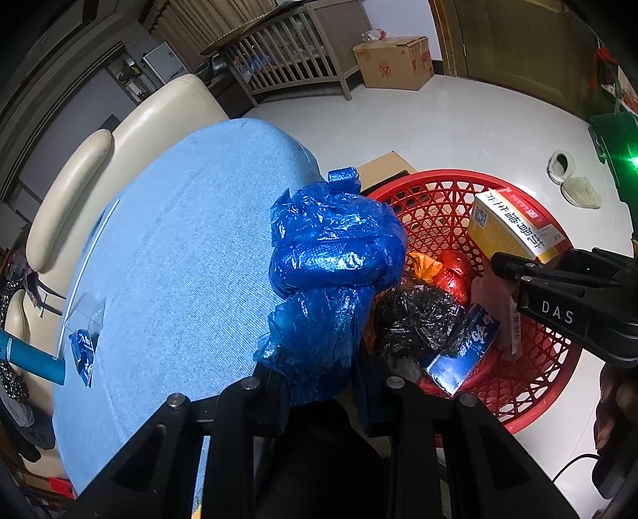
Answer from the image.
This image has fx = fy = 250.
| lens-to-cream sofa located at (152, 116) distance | 50.5 centimetres |
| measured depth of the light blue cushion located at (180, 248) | 17.3 centimetres |
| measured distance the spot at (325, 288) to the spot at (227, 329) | 6.1 centimetres |
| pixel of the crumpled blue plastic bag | (331, 260) |
